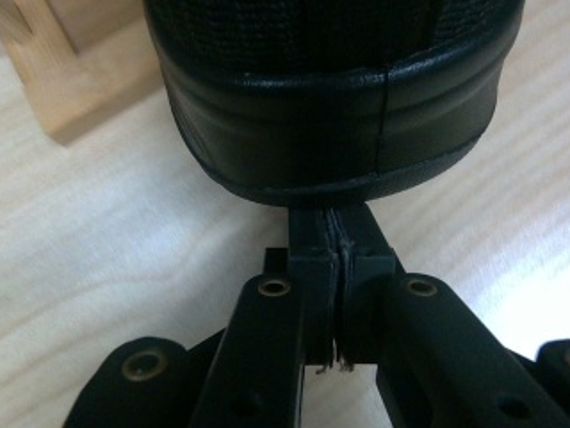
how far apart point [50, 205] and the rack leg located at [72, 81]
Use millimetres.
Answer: 43 mm
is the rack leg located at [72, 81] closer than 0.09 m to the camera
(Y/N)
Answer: N
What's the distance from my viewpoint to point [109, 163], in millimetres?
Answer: 133 mm
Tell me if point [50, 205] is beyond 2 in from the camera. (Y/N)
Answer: Y
